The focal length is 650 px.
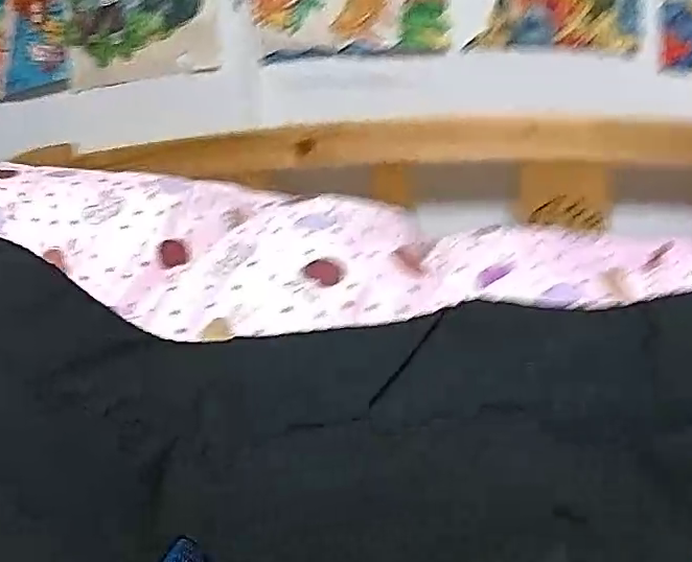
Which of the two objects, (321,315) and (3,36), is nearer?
(321,315)

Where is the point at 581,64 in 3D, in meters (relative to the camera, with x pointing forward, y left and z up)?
(0.746, -0.284, 0.281)

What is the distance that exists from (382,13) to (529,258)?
1.934ft

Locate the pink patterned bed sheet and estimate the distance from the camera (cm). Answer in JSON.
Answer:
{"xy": [303, 266], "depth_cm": 29.1}

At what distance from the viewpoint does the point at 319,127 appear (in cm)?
80.4

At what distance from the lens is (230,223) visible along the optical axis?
1.081ft

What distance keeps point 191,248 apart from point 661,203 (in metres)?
0.66

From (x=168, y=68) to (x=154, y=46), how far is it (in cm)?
4.1

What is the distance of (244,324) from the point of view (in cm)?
26.9

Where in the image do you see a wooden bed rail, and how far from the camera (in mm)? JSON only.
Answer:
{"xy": [575, 162], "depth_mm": 742}

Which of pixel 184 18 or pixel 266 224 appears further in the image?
pixel 184 18

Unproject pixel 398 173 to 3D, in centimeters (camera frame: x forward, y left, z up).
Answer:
(80.3, -6.3, 13.4)

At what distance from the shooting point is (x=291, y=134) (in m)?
0.81

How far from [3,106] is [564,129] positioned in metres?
0.85

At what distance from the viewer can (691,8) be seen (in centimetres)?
68.6

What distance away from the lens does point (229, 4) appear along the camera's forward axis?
2.654 feet

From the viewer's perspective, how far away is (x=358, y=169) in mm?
812

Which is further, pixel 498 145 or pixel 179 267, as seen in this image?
pixel 498 145

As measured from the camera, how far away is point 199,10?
817mm
